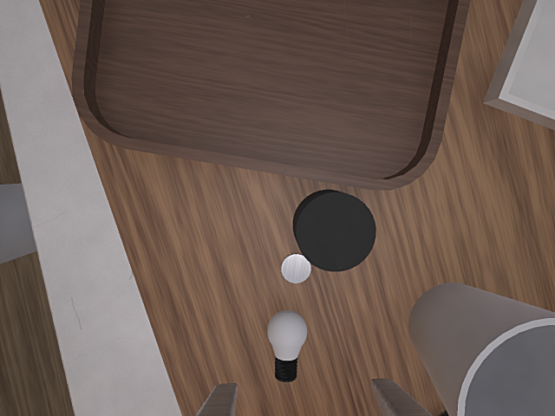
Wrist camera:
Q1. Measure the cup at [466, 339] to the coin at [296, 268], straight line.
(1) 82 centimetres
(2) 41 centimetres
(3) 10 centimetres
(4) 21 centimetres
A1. 3

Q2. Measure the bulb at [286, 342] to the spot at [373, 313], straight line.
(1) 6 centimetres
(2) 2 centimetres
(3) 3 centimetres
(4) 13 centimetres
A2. 1

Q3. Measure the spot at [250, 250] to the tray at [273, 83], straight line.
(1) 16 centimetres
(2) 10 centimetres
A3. 2

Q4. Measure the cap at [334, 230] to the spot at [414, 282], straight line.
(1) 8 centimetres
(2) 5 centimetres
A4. 1

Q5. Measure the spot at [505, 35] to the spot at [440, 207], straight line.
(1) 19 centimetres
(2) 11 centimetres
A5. 2

